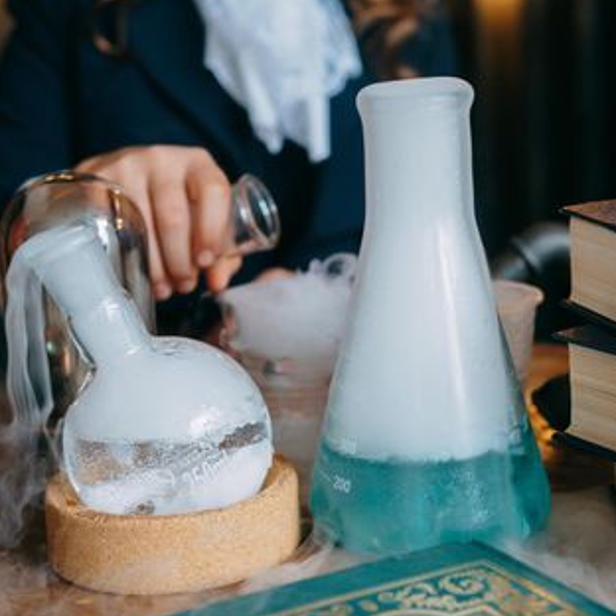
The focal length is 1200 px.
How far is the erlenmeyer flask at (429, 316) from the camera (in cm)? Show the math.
Edge pixels: (387, 81), (435, 543)
Physical span ~ 20.2 cm
Apparent span = sqrt((435 - 387)**2 + (543 - 81)**2) = 464 px
Distance from the camera = focal length * physical span / apparent span = 1200 * 20.2 / 464 = 52.2 cm
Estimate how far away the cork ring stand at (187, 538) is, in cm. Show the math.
Edge pixels: (46, 541), (300, 520)
Physical span ~ 11.1 cm
Apparent span = sqrt((300 - 46)**2 + (541 - 520)**2) = 255 px
Distance from the camera = focal length * physical span / apparent span = 1200 * 11.1 / 255 = 52.2 cm
